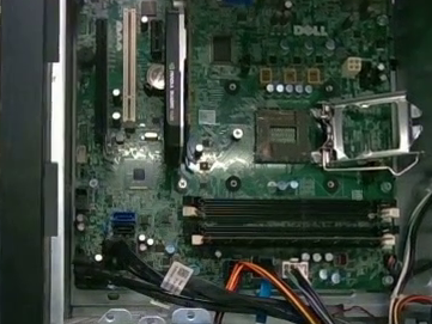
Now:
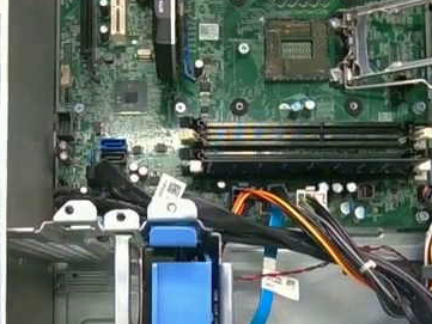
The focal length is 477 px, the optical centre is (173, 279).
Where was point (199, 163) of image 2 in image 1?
[200, 237]
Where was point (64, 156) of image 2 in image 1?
[81, 227]
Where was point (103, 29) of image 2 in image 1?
[116, 115]
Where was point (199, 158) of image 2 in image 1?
[200, 232]
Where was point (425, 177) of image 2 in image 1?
[390, 247]
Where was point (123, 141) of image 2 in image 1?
[133, 214]
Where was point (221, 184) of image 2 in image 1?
[218, 253]
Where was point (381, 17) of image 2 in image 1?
[354, 108]
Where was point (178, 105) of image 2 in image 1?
[181, 182]
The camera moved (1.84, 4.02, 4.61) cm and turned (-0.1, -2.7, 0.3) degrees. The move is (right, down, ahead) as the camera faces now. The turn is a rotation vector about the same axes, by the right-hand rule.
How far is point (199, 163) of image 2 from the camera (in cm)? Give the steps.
In image 1: (200, 237)
Lens distortion: small
Corrected for the turn = (200, 237) rotated by (0.1, 2.7, -0.3) degrees = (222, 236)
Parallax in y = 236 − 163 = 73 px
Pixels from centre = 236 − 279 = -43 px
Depth = (focal length × move down − pixels from centre × move ahead) / parallax = (477 × 4.02 − (-43) × 4.61) / 73 = (1917.54 − (-198.23)) / 73 = 2115.77 / 73 = 29.0 cm
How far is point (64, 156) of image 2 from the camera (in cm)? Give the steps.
In image 1: (81, 227)
Lens distortion: small
Corrected for the turn = (81, 227) rotated by (0.1, 2.7, -0.3) degrees = (104, 227)
Parallax in y = 227 − 156 = 71 px
Pixels from centre = 227 − 279 = -52 px
Depth = (focal length × move down − pixels from centre × move ahead) / parallax = (477 × 4.02 − (-52) × 4.61) / 71 = (1917.54 − (-239.72)) / 71 = 2157.26 / 71 = 30.4 cm
